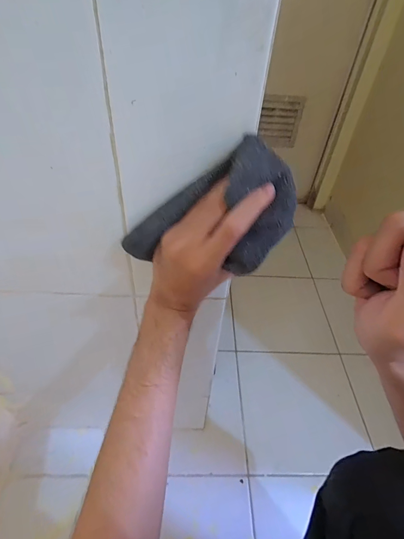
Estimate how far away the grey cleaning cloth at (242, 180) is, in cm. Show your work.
Opposite edges: (139, 260), (272, 149)
Real size ~ 15.4 cm
Size in the image = sqrt((272 - 139)**2 + (260 - 149)**2) = 173 px
Focal length ~ 320 px
Distance from the camera = focal length * real size / size in the image = 320 * 15.4 / 173 = 28.5 cm
